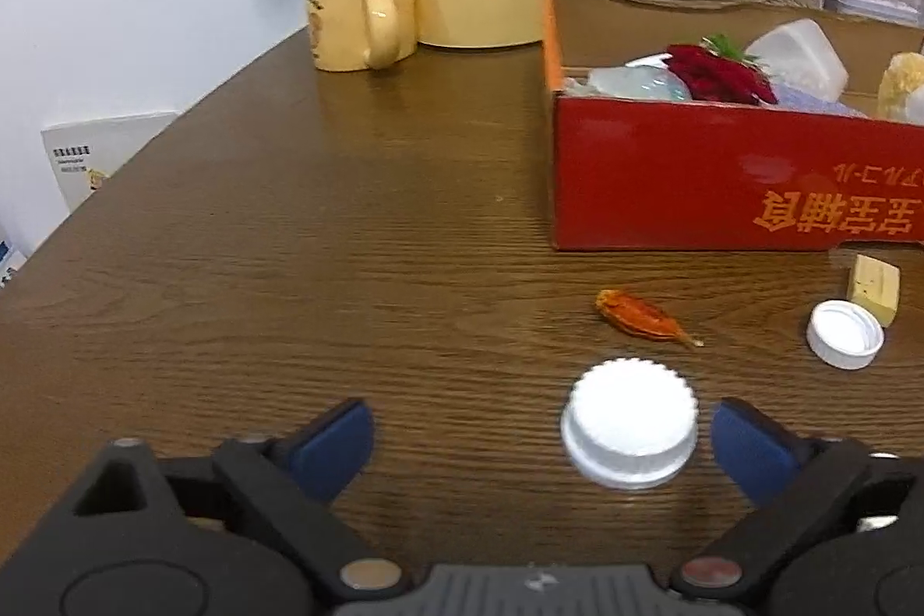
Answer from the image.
Counting pixel columns from the left edge, does the yellow-and-white plush toy come after the middle column? -> yes
To put a marker next to the yellow-and-white plush toy on the side farthest from the white cap @ (631, 417), should it go on the left or right of the yellow-and-white plush toy in the photo? -> right
If a gradient fades the image to black at its top edge, which of the yellow-and-white plush toy or the white cap @ (631, 417) would be dimmed more? -> the yellow-and-white plush toy
Turning the picture 90 degrees anticlockwise into portrait, which half would hold the red cardboard box @ (640, 174), the bottom or top? -> top
